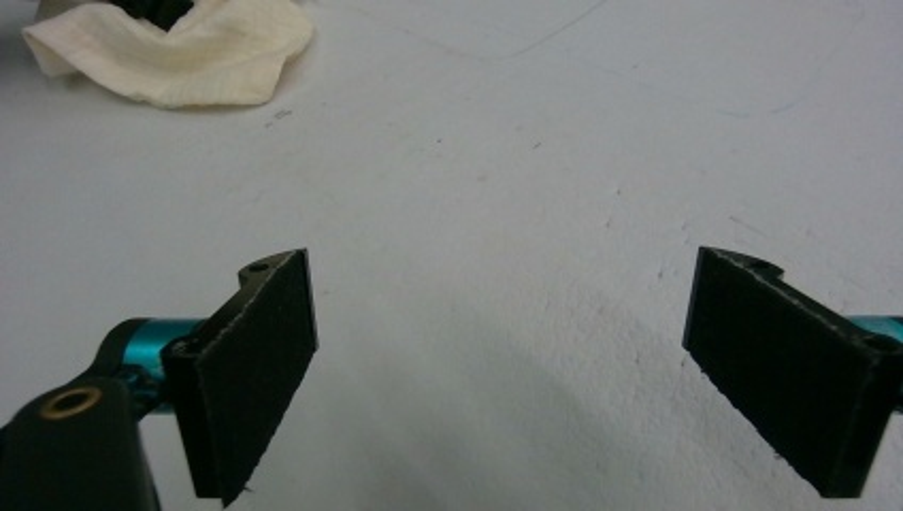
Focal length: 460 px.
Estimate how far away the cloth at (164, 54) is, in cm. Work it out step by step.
Real size ≈ 14.3 cm
Edges: (38, 59), (302, 50)
Size in pixels = √((302 − 38)² + (59 − 50)²) = 264 px
Distance from the camera = focal length × real size ÷ size in pixels = 460 × 14.3 ÷ 264 = 24.9 cm
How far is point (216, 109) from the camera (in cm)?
23.4
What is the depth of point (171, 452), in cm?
12.5
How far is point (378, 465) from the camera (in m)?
0.124
